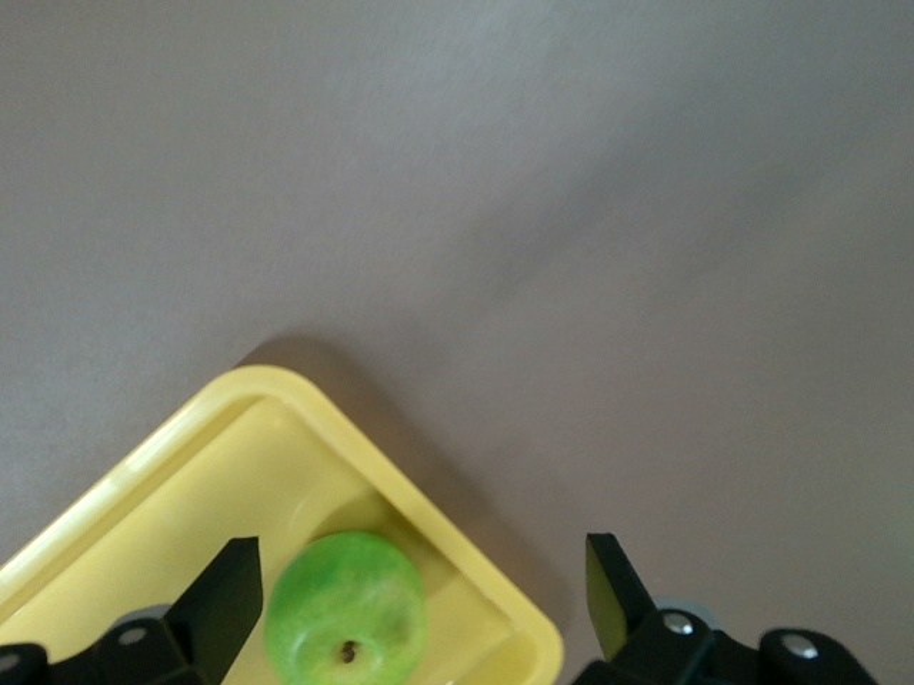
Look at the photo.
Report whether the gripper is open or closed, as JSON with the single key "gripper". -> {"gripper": "open"}
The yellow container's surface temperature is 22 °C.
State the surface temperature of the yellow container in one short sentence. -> The yellow container's surface temperature is 22 °C.
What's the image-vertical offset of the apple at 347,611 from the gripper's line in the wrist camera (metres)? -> 0.073m down in the wrist view.
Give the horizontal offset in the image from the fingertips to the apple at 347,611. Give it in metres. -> 0.040m to the left to line up with the apple at 347,611.
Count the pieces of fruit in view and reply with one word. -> One
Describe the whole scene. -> A yellow plastic tray with rounded corners sits on a plain greyish surface, with a green apple inside it. Two black gripper fingers reach in from the bottom of the view, one over the tray and the other to its right.
